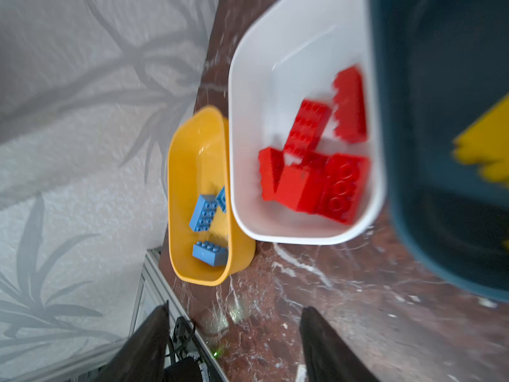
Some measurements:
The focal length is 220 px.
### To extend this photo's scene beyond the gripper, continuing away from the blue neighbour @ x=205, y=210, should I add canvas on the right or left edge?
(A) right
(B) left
A

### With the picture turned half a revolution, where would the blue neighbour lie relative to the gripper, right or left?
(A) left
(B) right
B

